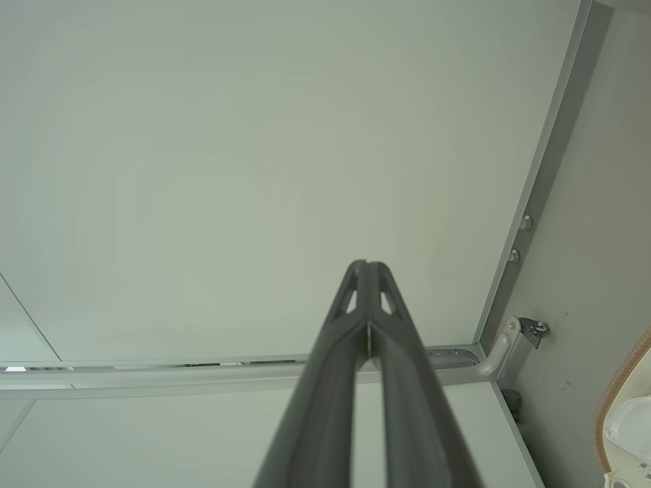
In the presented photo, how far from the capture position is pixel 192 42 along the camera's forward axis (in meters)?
0.534

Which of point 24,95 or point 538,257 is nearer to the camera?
point 24,95

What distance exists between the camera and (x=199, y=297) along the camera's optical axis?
0.809 m

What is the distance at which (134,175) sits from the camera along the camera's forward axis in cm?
64.4

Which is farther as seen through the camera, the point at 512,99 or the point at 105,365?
the point at 105,365

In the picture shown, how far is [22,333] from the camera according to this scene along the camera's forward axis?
2.784 ft

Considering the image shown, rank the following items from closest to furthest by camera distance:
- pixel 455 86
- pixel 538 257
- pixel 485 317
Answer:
1. pixel 455 86
2. pixel 538 257
3. pixel 485 317

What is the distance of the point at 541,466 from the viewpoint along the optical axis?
72.0 centimetres

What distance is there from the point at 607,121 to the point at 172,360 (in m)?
1.121

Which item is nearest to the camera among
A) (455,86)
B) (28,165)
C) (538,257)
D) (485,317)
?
(455,86)

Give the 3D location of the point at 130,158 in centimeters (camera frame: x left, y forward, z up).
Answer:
(35.1, 62.7, 15.5)

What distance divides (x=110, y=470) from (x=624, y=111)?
3.818 ft

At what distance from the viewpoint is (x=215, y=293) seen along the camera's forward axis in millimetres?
804

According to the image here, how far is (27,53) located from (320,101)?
46.2 cm

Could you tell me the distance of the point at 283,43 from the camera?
537mm

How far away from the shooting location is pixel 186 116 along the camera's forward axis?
1.942 ft

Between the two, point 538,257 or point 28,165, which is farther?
point 538,257

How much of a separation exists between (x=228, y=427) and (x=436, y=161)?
0.726 metres

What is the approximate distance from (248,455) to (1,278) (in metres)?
0.659

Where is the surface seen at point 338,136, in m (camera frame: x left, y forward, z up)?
(-0.026, 0.614, 0.199)

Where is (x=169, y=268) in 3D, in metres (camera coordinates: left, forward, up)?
(0.339, 0.761, -0.053)

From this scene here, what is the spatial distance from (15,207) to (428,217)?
0.821 meters

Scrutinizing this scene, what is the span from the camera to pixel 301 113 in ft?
1.950
